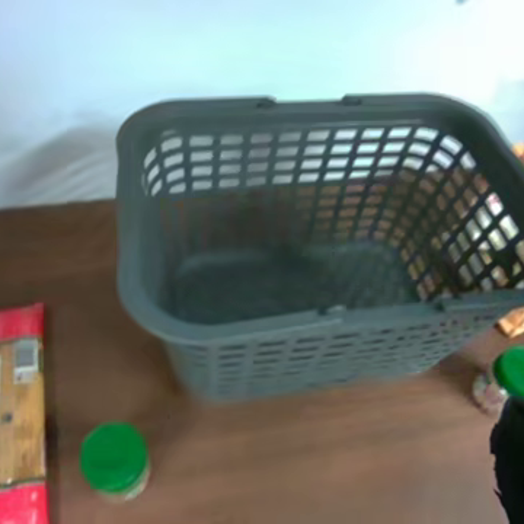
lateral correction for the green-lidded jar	Left
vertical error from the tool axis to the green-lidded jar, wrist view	320 mm down
